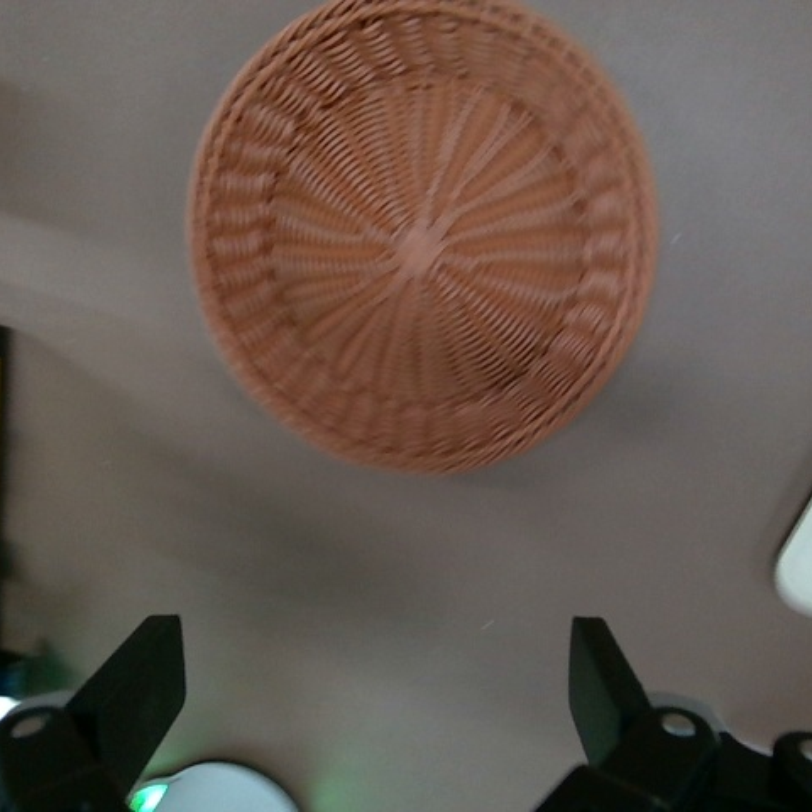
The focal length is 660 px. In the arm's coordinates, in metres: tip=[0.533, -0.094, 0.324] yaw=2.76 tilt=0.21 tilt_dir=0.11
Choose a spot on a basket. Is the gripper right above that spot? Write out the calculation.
Basket: at (423, 237)
Where the gripper would land: (492, 374)
Error right in the picture ≈ -0.048 m
Error up in the picture ≈ 0.094 m
Picture right, in the arm's axes = (cos(yaw), sin(yaw)) = (cos(2.76), sin(2.76)) = (-0.928, 0.372)
Picture up, in the arm's axes = (-sin(yaw), cos(yaw)) = (-0.372, -0.928)
Move = error right × picture right + error up × picture up = -0.048 × (-0.928, 0.372) + 0.094 × (-0.372, -0.928) = (0.010, -0.105) m
Goal = tip + move = (0.533, -0.094) + (0.010, -0.105) = (0.543, -0.199) m
Distance to move = √(0.010² + (-0.105)²) = 0.105 m
Lined up (within 0.02 m)? 0.105 ≥ 0.02, so no
